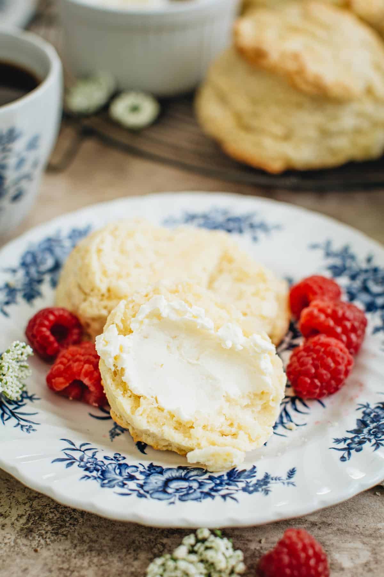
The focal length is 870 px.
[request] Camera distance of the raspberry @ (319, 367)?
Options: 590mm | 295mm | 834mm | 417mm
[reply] 295mm
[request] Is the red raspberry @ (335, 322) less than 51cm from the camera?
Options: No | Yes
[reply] Yes
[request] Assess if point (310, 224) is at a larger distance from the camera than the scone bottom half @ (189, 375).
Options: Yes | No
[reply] Yes
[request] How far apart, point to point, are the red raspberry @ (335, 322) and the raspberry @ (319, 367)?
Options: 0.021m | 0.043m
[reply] 0.021m
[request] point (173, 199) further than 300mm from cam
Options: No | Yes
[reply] Yes
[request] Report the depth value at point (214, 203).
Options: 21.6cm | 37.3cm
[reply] 37.3cm
